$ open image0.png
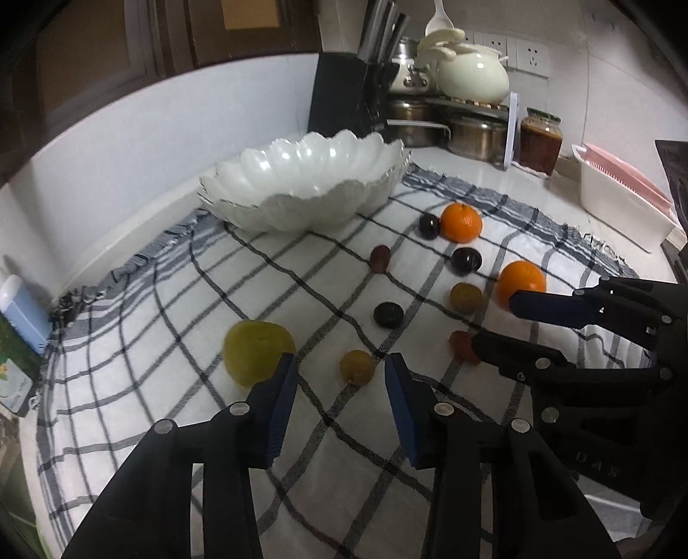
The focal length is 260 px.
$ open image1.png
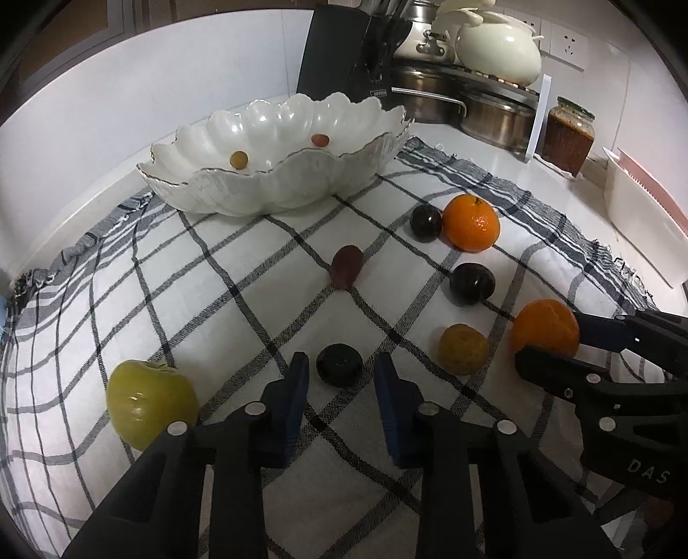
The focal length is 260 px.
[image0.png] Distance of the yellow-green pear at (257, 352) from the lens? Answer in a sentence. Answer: I'd estimate 14.4 cm.
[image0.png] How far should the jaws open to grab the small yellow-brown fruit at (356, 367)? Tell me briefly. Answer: Roughly 2.3 cm.
